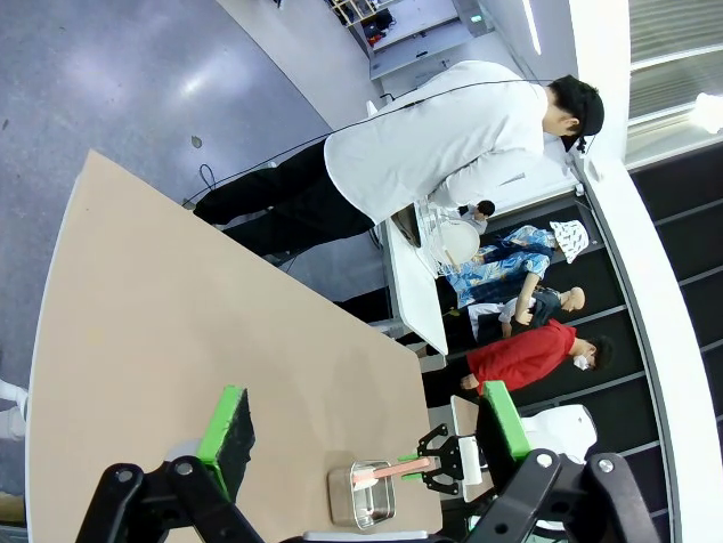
Depth-wise, which is further back, the point at (372, 88) or the worktop near (167, 330)? Reply in plain English.
In this photo, of the point at (372, 88) and the worktop near (167, 330), the more distant one is the point at (372, 88).
Depth estimate for the point at (351, 261), please. [m] No need to be exact. Reply in plain English.
The scene depth at the point at (351, 261) is 3.2 metres.
Estimate the distance between the camera and the point at (577, 211). [m] No need to be exact. Reply in plain English.
The estimated depth of the point at (577, 211) from the camera is 4.4 metres.
i need the depth for the point at (61, 346)
[m] No need to be exact. Reply in plain English.
Seen from the camera, the point at (61, 346) lies at a depth of 0.3 metres.
